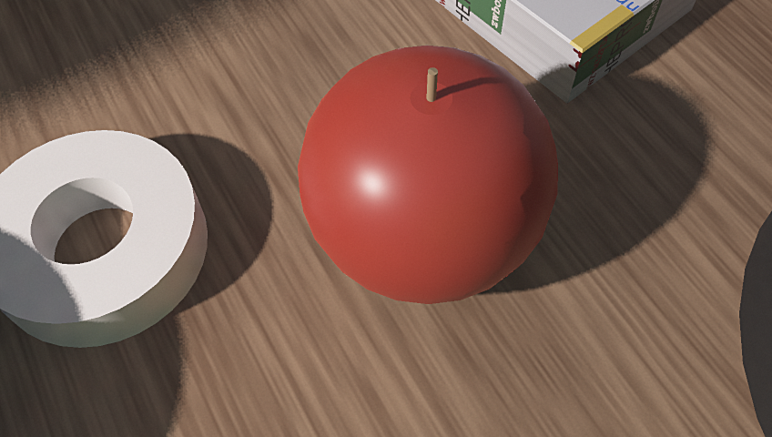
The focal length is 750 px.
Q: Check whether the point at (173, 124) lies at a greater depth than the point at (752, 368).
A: Yes.
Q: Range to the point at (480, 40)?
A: About 0.301 m.
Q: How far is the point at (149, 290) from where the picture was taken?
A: About 0.226 m.
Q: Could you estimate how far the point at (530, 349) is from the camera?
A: About 0.234 m.
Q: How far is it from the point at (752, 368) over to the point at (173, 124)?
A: About 0.213 m.
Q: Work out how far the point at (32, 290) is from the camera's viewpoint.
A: About 0.226 m.
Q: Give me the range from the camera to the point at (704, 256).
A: About 0.250 m.
